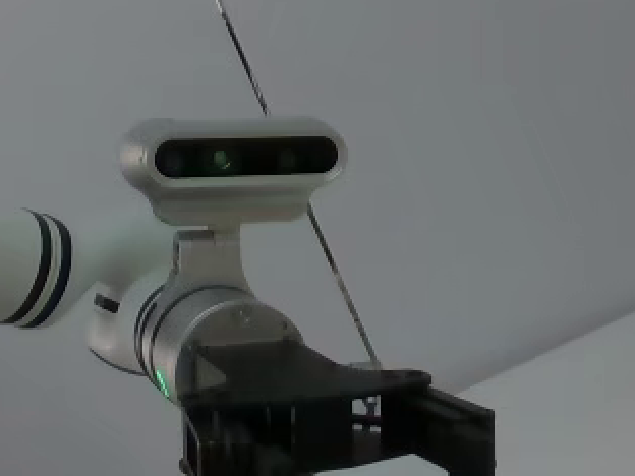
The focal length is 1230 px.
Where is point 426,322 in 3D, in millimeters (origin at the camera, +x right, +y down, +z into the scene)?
(83, 64, 943)

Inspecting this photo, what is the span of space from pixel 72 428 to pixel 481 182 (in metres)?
0.358

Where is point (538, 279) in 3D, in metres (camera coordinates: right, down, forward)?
(0.168, 0.031, 0.948)

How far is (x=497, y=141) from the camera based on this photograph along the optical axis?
0.931 metres

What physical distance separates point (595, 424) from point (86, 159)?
401 millimetres

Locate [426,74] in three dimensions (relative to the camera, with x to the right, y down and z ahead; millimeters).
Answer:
(81, -123, 919)

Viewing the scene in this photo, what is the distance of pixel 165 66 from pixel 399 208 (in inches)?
8.07

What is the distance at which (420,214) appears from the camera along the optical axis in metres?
0.932

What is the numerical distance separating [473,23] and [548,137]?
0.339ft

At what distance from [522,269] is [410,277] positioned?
0.086 m

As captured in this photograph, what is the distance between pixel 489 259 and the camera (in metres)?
0.942

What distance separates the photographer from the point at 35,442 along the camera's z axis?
3.010 feet

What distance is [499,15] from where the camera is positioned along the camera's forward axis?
919mm

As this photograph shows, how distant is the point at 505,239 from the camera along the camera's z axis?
3.087ft

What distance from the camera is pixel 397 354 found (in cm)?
94.5

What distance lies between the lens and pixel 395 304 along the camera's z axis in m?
0.939

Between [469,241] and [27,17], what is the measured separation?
0.367 meters

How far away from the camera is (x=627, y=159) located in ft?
3.094
